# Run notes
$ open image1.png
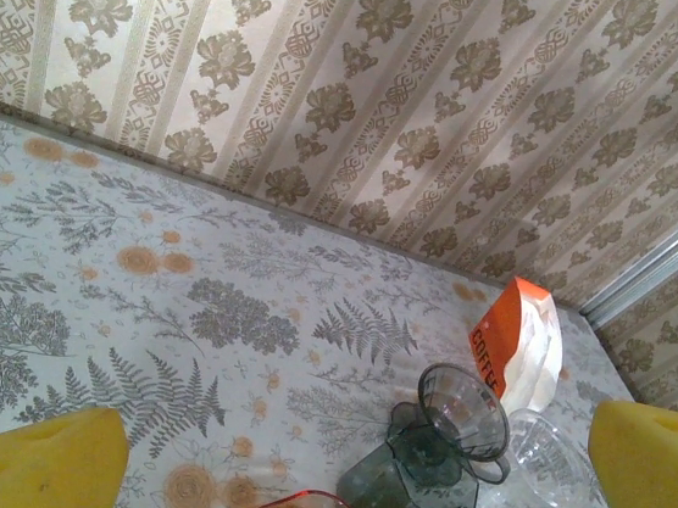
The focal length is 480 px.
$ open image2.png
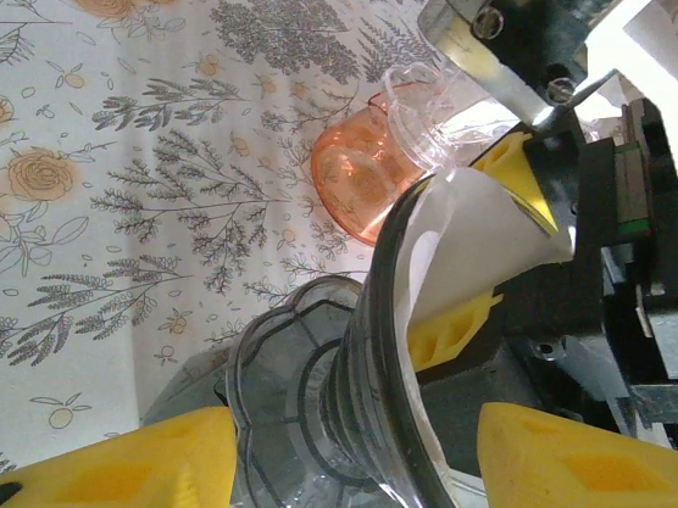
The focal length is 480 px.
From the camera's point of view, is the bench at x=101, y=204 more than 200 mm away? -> Yes
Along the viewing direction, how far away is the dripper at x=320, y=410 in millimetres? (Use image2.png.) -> 151
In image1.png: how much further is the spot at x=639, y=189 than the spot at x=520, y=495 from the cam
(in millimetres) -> 242
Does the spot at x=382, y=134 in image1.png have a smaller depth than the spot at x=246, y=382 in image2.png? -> No
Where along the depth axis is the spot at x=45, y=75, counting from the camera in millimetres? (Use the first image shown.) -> 553
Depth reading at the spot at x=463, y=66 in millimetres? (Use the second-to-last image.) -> 600
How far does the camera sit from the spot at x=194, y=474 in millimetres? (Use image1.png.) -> 383
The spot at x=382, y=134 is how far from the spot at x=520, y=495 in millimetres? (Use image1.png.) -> 480
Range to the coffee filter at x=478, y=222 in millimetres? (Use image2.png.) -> 133
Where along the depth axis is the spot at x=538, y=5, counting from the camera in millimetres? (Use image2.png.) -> 89
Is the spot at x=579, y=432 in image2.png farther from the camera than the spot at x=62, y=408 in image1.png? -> No
